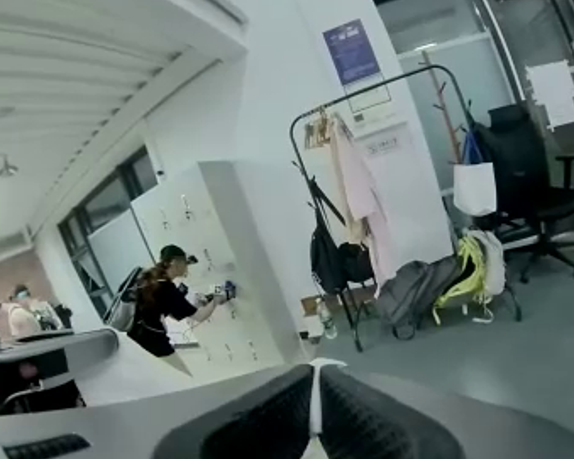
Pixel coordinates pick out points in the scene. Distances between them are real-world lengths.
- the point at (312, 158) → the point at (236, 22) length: 1.38 metres.
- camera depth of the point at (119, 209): 3.40 metres.
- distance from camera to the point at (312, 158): 1.73 metres.
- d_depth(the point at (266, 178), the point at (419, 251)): 0.30 metres.
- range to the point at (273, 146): 2.07 metres.
